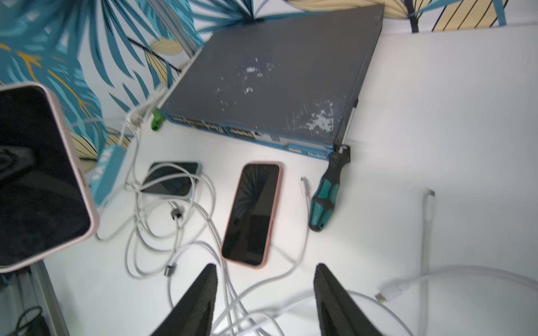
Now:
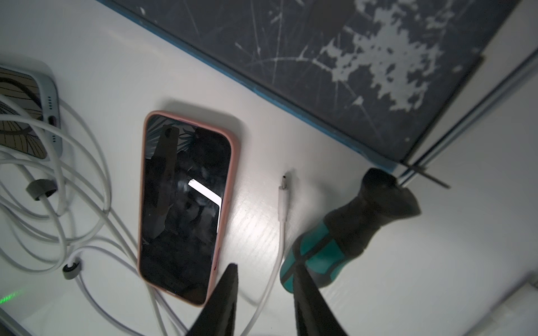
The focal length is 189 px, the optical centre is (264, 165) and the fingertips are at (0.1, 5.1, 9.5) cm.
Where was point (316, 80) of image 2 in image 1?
[305, 131]
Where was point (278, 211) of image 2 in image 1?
[302, 191]
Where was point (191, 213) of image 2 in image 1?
[258, 202]
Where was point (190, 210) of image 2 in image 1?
[257, 202]
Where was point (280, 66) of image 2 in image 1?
[295, 130]
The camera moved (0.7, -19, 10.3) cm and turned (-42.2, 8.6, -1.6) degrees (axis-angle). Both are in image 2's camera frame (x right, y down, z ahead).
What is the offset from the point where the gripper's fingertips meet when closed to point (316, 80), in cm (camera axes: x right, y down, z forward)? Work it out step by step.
Match in image 1: (305, 131)
Lens distortion: small
With the camera's turn undone = (305, 131) rotated by (42.2, -8.6, 1.6) degrees = (294, -73)
Disparity in y = -73 − 80 = -153 px
Pixels from centre = -73 − 165 = -238 px
Depth = (focal length × move down − pixels from centre × move ahead) ÷ disparity = (189 × (-19) − (-238) × 10.3) ÷ (-153) = (-3591 − (-2451.4)) ÷ (-153) = -1139.6 ÷ (-153) = 7.4 cm
Right of the camera ≈ 2.1 cm
Down from the camera ≈ -3.1 cm
Offset = (right, down, depth) − fingertips = (2.1, -3.1, 7.4) − (0.1, 5.1, 9.5) = (2.0, -8.2, -2.1) cm
Between the fingers? no
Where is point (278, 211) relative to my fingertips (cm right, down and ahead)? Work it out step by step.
Match in image 1: (302, 191)
Lens distortion: small
With the camera's turn undone = (302, 191) rotated by (42.2, -8.6, 1.6) degrees = (278, 37)
Disparity in y = 37 − 211 = -174 px
Pixels from centre = 37 − 165 = -128 px
Depth = (focal length × move down − pixels from centre × move ahead) ÷ disparity = (189 × (-19) − (-128) × 10.3) ÷ (-174) = (-3591 − (-1318.4)) ÷ (-174) = -2272.6 ÷ (-174) = 13.1 cm
Right of the camera ≈ 1.0 cm
Down from the camera ≈ 3.0 cm
Offset = (right, down, depth) − fingertips = (1.0, 3.0, 13.1) − (0.1, 5.1, 9.5) = (0.9, -2.1, 3.6) cm
Between the fingers? no
